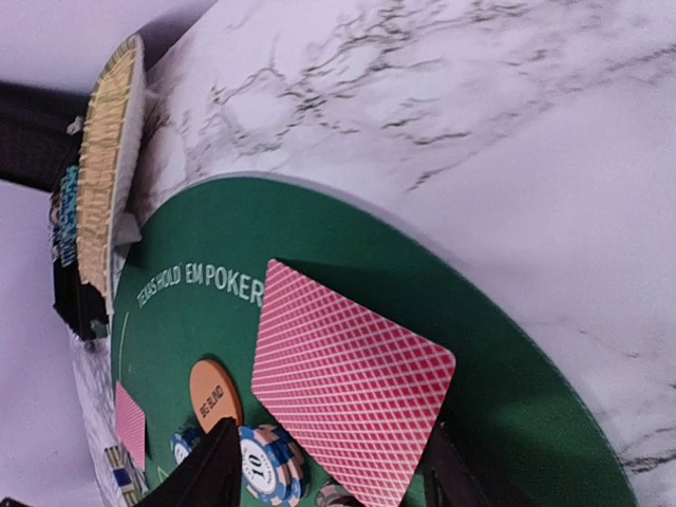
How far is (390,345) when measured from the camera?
10.2 cm

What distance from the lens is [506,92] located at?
0.085 metres

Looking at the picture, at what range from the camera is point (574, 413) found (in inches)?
2.81

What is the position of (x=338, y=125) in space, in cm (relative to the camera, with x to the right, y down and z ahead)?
(0.3, -4.5, 12.5)

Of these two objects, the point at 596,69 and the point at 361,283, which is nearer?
the point at 596,69

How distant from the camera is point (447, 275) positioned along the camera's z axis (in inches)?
3.82

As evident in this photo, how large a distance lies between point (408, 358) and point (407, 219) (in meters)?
0.041

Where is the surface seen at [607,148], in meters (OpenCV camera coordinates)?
(0.068, -0.025, 0.068)

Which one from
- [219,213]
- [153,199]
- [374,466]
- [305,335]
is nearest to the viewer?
[374,466]

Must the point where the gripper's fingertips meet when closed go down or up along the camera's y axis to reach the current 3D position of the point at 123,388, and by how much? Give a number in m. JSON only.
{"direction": "down", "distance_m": 0.087}

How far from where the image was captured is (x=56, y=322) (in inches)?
24.05

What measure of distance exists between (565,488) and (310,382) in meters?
0.091

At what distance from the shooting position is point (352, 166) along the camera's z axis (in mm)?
121

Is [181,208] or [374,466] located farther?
[181,208]

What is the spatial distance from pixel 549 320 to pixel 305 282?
0.266 feet

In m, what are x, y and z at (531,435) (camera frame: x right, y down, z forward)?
(0.054, 0.049, 0.078)

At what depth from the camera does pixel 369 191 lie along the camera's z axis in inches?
4.58

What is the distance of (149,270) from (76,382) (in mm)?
596

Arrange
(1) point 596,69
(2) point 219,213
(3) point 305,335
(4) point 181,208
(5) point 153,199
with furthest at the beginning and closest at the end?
(5) point 153,199
(4) point 181,208
(2) point 219,213
(3) point 305,335
(1) point 596,69

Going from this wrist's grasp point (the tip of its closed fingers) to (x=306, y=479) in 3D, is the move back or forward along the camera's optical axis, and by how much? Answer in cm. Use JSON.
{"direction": "forward", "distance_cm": 3.7}

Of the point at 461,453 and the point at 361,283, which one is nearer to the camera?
the point at 461,453

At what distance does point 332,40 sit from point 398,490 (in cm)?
16.1

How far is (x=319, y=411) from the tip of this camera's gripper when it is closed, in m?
0.027

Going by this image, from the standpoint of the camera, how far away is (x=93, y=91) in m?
0.285

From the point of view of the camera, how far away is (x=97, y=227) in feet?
0.940

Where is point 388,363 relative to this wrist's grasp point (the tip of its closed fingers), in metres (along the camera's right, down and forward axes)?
(0.016, -0.019, 0.008)

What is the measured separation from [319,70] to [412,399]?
0.399ft
